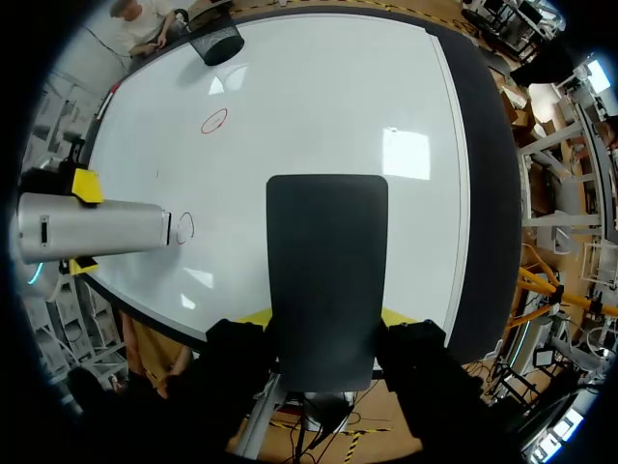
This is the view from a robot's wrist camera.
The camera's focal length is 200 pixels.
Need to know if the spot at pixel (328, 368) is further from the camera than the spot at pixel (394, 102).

no

